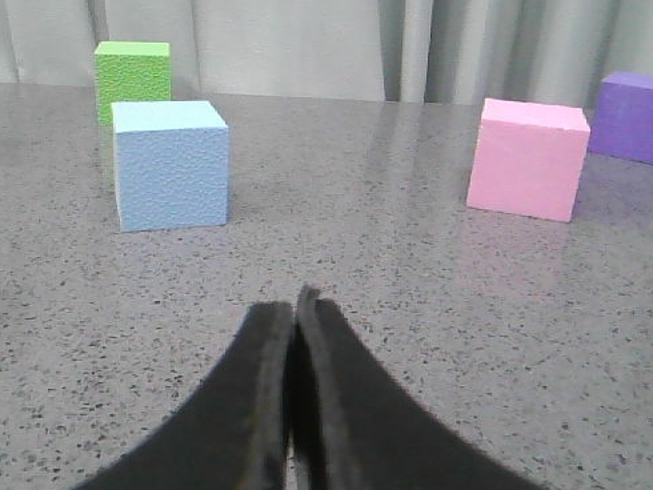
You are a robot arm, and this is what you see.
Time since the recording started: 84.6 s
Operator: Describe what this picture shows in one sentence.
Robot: Four colored blocks, in green, light blue, pink and purple, sit on a speckled gray surface, with a dark blurry shape in the foreground and a pale backdrop behind.
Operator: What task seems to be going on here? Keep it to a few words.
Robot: Possibly picking up colored blocks
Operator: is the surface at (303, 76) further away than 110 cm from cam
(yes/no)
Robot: No.
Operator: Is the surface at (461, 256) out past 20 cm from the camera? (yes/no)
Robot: Yes.
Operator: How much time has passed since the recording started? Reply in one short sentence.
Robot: 84.6 seconds have passed since the recording started.
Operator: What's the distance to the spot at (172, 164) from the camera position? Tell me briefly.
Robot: About 35.2 cm.
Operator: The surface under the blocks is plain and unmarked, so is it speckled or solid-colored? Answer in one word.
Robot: Speckled
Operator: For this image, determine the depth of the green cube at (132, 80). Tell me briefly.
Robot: About 52.9 cm from the camera.
